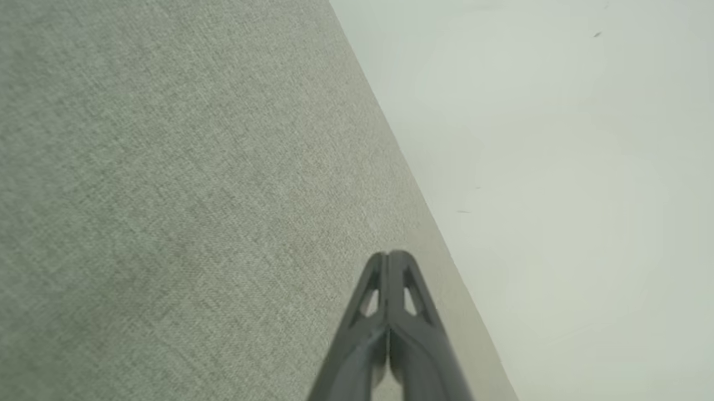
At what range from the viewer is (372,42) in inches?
22.89

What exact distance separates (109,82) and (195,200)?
5.6 centimetres

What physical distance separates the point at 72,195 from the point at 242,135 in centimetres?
10.0

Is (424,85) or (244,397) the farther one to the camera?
(424,85)

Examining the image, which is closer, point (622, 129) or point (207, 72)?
point (207, 72)

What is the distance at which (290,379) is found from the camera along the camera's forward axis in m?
0.196

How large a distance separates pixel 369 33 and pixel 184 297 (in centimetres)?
50.0

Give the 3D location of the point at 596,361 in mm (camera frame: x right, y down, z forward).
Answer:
(475, 316, 724)

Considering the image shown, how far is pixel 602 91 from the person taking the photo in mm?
550

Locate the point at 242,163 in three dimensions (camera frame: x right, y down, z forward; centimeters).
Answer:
(-6.0, -1.9, 22.3)

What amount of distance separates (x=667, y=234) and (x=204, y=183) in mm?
703

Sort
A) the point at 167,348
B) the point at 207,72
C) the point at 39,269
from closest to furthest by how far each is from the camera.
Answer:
the point at 39,269
the point at 167,348
the point at 207,72

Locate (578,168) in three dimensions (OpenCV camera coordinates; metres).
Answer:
(0.337, -0.050, 0.596)

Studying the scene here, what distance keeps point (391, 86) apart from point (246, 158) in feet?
1.368

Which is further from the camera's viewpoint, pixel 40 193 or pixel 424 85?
pixel 424 85

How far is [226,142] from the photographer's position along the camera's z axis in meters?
0.217

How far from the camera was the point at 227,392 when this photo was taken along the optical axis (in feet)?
0.539

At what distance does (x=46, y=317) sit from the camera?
123 mm

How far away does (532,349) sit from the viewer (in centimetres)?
74.8

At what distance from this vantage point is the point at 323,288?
0.806 ft

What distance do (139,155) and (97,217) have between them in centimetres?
3.4

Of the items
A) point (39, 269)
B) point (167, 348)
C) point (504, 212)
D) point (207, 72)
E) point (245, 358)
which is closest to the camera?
point (39, 269)

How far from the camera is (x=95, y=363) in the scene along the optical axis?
0.423 feet
